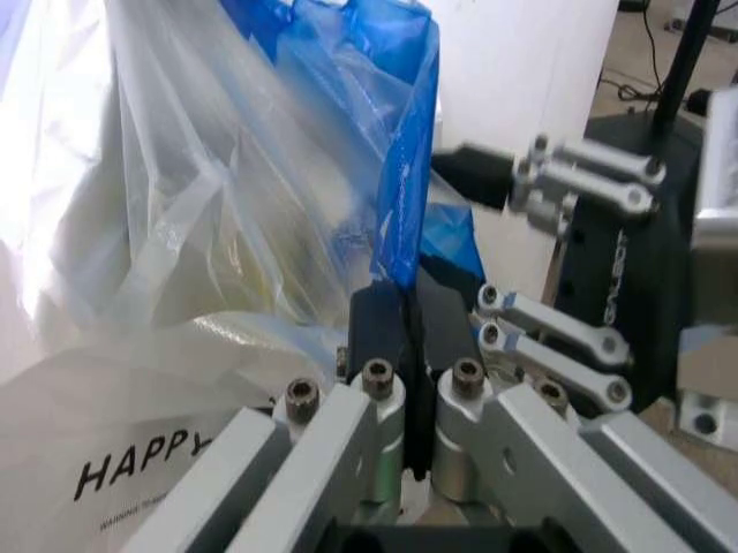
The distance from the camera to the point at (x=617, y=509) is 5.8 cm.
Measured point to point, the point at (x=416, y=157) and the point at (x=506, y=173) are 9.0 cm apart.
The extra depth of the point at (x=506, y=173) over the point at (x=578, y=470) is 13.4 cm.
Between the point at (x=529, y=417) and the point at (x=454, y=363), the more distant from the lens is the point at (x=454, y=363).
